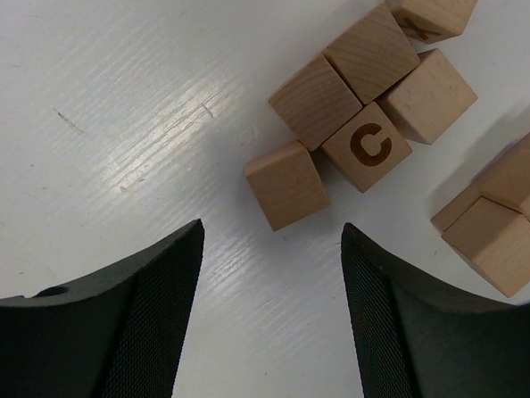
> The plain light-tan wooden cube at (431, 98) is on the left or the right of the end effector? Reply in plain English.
With the gripper as reference, the plain light-tan wooden cube at (431, 98) sits to the right.
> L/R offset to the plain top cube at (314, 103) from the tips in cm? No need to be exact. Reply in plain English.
Taken left-right from the claw, the plain top cube at (314, 103) is located 2 cm to the right.
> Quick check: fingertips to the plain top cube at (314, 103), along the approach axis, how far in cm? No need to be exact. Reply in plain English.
Only counting the approach direction, the plain top cube at (314, 103) is forward of the fingertip plane by 4 cm.
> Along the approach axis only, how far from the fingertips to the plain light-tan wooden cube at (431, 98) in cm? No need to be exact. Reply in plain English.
The remaining forward travel before the fingers are even with the plain light-tan wooden cube at (431, 98) is 4 cm.
